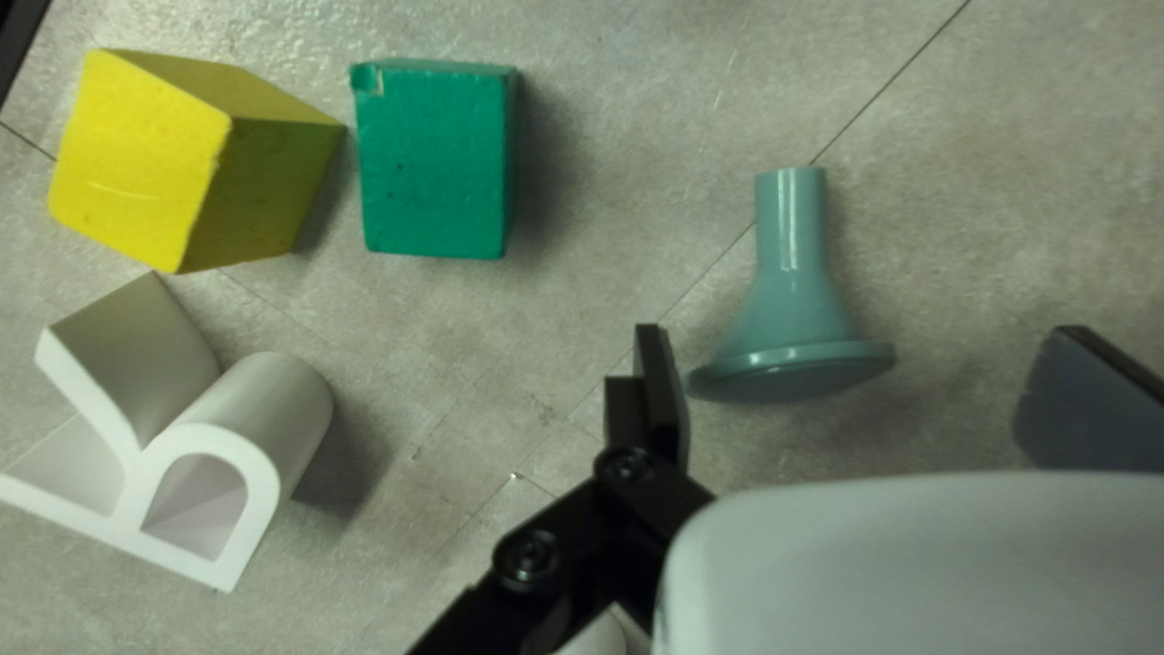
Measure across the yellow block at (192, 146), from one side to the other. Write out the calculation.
Physical size ≈ 5.0 cm
Opposite edges: (143, 261), (228, 65)
Size in pixels = √((228 − 143)² + (261 − 65)²) = 214 px
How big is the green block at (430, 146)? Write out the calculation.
Physical size ≈ 4.2 cm
Opposite edges: (426, 256), (434, 61)
Size in pixels = √((434 − 426)² + (256 − 61)²) = 195 px
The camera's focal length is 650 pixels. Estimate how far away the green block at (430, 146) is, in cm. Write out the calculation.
Distance from the camera = focal length × physical size ÷ size in pixels = 650 × 4.2 ÷ 195 = 14.0 cm
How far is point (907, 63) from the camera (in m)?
0.162
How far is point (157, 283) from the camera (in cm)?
18.2
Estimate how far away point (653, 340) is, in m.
0.137
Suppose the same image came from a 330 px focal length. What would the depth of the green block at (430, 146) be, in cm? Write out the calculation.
Distance from the camera = focal length × physical size ÷ size in pixels = 330 × 4.2 ÷ 195 = 7.1 cm
